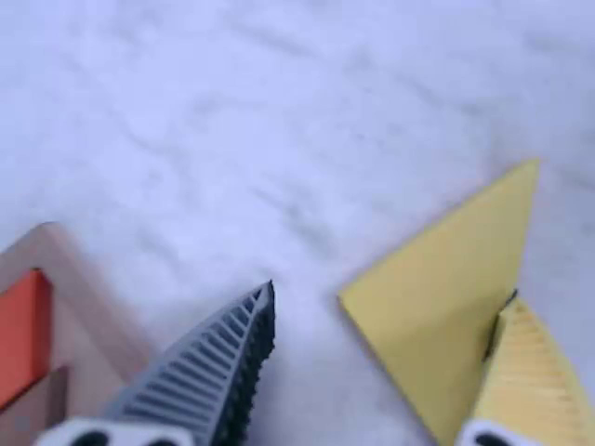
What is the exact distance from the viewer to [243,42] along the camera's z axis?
12.9cm

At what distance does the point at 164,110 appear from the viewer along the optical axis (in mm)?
132

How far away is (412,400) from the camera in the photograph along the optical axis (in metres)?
0.124

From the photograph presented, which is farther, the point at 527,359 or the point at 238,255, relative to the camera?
the point at 238,255

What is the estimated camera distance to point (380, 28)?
126 mm

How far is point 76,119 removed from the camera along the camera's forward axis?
5.28 inches

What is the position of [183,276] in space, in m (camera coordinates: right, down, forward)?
(-0.037, 0.017, 0.135)

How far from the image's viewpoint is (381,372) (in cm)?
13.3

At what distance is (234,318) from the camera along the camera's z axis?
0.108 metres

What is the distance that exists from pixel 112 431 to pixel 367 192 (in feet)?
0.298

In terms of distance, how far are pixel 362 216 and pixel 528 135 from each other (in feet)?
0.179

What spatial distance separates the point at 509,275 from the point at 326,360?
0.199 ft

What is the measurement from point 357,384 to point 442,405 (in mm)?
26

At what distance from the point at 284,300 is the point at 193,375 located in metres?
0.048

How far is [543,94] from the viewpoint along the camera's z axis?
0.408ft

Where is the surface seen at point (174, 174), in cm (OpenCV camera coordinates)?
(-3.9, -1.6, 13.3)

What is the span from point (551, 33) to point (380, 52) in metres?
0.050

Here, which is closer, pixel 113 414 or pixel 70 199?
pixel 113 414

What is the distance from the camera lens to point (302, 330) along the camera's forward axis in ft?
0.440

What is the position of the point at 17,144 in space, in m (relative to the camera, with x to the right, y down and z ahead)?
(-0.090, -0.026, 0.136)

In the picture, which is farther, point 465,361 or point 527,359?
point 465,361
